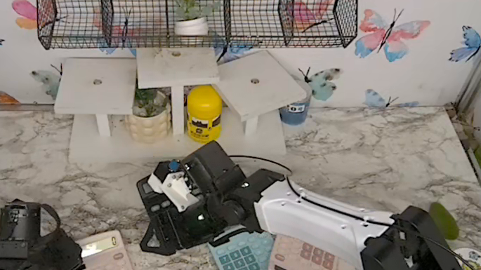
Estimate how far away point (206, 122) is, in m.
1.087
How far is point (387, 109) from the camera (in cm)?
124.1
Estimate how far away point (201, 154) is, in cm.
76.4
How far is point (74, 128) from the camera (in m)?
1.180
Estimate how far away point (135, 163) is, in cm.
113.5
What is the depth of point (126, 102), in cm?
102.5
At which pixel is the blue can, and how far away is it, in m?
(295, 113), 1.169 m
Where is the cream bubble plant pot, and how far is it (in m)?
(149, 120), 1.098 m
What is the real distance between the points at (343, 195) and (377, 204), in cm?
7.0
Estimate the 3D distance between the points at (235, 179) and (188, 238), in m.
0.133
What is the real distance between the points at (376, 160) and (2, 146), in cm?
81.5
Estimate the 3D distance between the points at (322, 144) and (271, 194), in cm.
51.3
